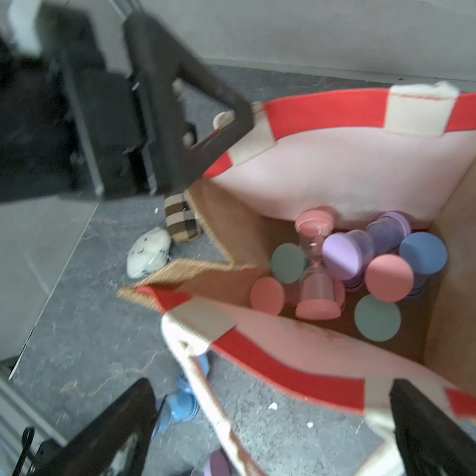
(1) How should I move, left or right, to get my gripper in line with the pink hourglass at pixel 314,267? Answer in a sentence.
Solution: I'd say right.
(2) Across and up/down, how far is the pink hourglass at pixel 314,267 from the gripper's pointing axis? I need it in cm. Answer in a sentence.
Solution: Move the gripper 3.6 centimetres to the right and 6.2 centimetres down.
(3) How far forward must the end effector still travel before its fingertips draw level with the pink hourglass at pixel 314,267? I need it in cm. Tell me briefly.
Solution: About 17.4 centimetres.
